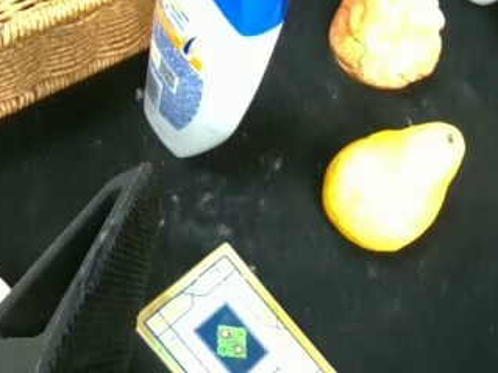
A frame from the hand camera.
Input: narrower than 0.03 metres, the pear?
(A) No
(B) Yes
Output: (A) No
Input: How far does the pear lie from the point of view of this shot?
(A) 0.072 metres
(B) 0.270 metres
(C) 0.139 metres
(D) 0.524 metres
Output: (B) 0.270 metres
